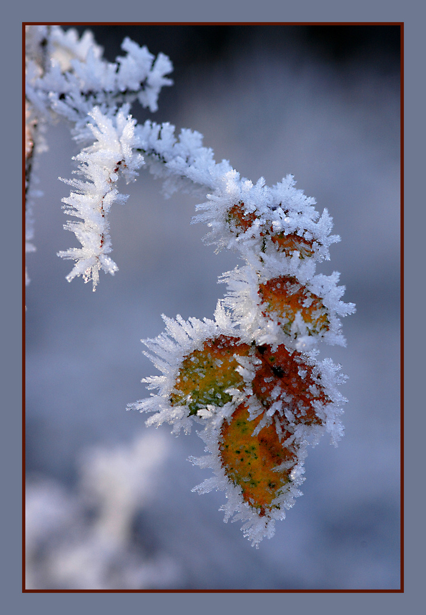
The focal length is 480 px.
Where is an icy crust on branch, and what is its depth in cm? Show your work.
Position in the image: (100, 192)
Edges: (84, 278), (124, 105)
Apparent span = √((124 - 84)² + (278 - 105)²) = 178 px
Real span ≈ 3.5 cm
Distance from the camera = focal length · real span / apparent span = 480 · 3.5 / 178 = 9.4 cm
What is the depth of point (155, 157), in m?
0.12
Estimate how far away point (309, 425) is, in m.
0.09
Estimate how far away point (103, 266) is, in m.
0.09
